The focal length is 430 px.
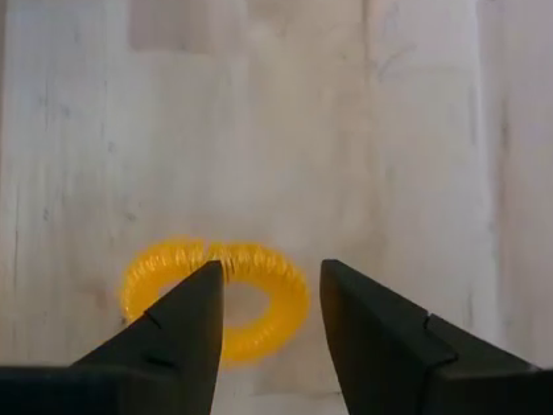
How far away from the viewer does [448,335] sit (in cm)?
7.1

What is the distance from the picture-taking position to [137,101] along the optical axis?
148 millimetres

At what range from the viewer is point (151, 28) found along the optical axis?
0.151 metres

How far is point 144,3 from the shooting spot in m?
0.151

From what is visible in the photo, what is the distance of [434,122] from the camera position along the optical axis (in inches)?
6.47

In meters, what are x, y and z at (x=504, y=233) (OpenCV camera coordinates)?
(0.084, 0.009, 0.165)

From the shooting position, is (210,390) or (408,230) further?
(408,230)

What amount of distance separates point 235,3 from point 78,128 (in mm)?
74

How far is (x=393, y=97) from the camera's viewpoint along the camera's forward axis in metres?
0.163

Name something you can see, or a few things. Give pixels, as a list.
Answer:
- yellow coiled ring (264, 276)

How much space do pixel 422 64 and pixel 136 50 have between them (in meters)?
0.107

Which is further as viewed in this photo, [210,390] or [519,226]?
[519,226]

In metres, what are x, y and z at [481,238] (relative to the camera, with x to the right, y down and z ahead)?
(0.074, 0.011, 0.164)

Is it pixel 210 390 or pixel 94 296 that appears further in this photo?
pixel 94 296

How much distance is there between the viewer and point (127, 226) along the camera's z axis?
145 mm

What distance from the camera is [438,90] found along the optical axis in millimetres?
166

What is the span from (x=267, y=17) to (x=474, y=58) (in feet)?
0.264

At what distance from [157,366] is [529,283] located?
15.4 cm
